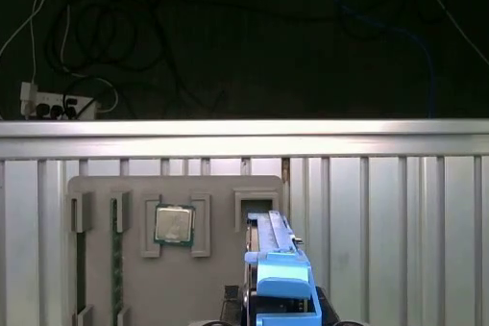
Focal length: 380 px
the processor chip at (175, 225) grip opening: 4cm.
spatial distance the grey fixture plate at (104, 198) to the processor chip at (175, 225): 7cm.
